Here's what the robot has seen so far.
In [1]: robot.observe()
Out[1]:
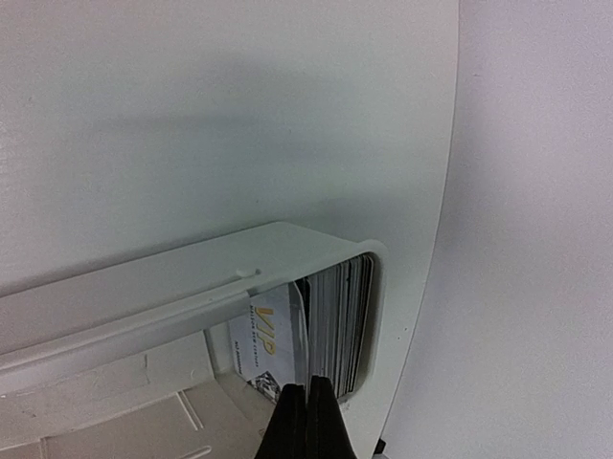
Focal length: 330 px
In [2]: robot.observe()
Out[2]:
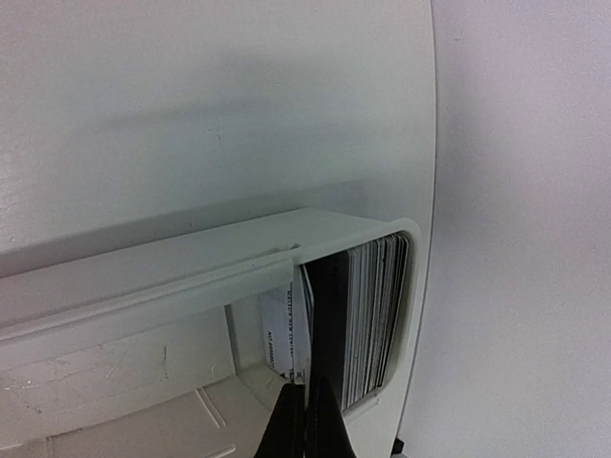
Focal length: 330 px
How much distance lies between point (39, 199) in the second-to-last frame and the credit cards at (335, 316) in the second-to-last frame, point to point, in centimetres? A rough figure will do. I'd say 13 cm.
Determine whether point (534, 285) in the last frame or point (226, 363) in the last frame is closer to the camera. Should be point (226, 363) in the last frame.
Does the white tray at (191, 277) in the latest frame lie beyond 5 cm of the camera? Yes.
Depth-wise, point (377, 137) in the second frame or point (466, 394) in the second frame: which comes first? Point (377, 137) in the second frame is the nearer one.
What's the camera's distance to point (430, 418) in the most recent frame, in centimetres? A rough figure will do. Maybe 34 cm.
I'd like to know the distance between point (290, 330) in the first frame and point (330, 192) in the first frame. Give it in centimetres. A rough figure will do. roughly 9 cm
